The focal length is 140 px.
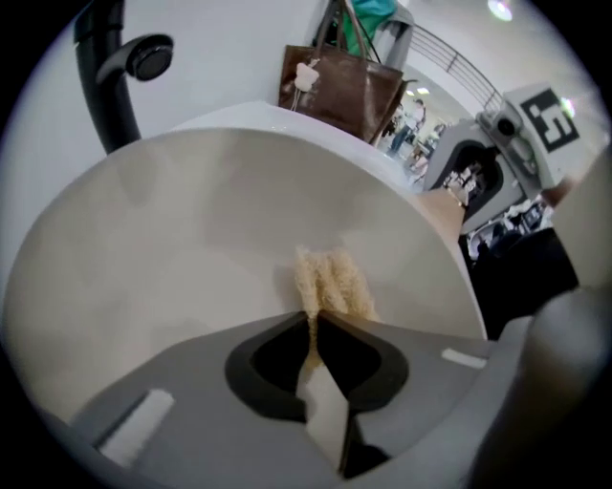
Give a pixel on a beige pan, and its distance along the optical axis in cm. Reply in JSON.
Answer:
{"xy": [191, 248], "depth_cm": 10.6}

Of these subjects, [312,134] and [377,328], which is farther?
[312,134]

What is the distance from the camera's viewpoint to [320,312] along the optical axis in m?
0.10

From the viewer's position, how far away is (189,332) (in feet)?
0.27

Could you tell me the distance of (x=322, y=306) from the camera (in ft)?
0.36

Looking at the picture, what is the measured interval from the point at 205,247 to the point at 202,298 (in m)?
0.04

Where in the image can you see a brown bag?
(339,91)

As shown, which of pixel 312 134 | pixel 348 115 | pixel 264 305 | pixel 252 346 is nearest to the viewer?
pixel 252 346

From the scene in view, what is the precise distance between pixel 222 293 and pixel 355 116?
52.8 centimetres

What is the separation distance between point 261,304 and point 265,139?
0.416 feet

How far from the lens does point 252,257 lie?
0.12 meters

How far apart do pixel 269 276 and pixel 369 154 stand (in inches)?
12.52

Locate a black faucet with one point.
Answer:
(110, 73)

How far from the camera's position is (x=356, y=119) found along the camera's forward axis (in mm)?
342

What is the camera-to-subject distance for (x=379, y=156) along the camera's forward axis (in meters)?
0.28

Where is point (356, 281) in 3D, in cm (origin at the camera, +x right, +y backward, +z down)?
(4.1, -11.4, 3.0)

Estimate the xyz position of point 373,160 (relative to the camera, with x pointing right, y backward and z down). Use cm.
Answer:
(13.7, -25.8, -17.4)

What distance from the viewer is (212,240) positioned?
0.11 meters

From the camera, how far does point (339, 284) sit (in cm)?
11.5

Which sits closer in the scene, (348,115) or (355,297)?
(355,297)
